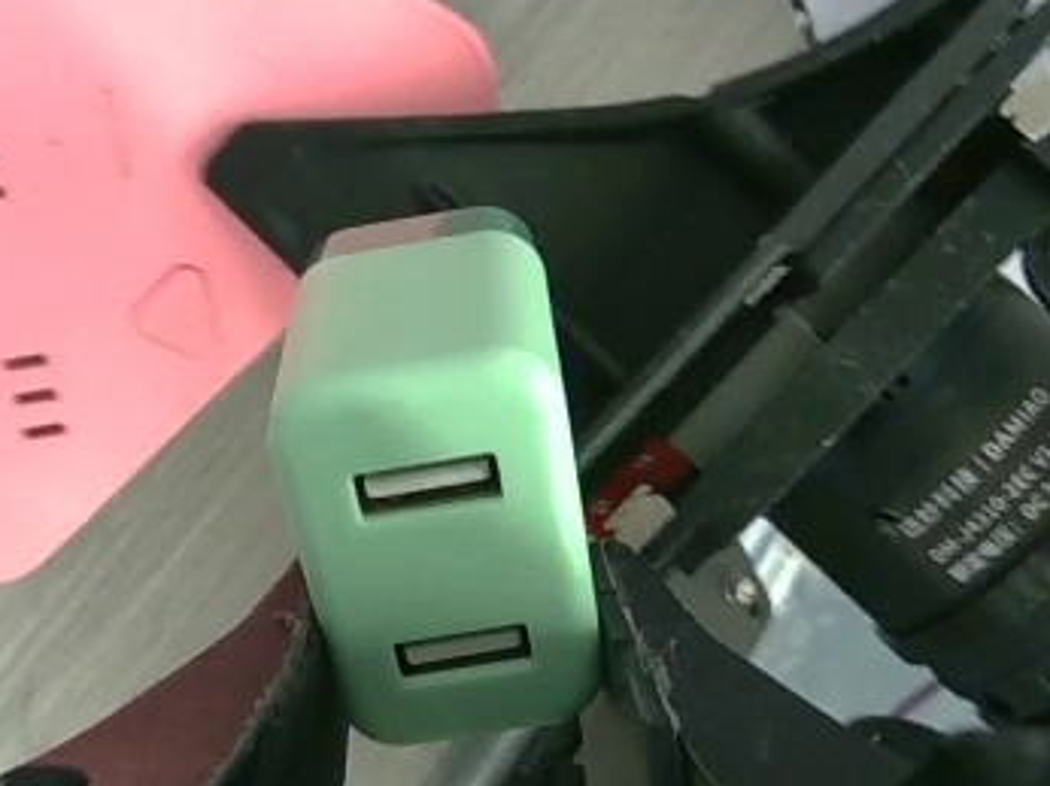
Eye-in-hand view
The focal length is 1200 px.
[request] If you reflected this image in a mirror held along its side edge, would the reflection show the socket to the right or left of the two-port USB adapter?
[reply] right
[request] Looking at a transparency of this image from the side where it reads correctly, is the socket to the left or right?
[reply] left
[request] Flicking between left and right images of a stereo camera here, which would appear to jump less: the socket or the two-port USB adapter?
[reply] the socket
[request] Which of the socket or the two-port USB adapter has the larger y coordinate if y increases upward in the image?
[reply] the socket
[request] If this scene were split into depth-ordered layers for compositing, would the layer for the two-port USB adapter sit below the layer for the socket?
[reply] no
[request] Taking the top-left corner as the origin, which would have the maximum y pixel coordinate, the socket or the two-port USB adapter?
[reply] the two-port USB adapter
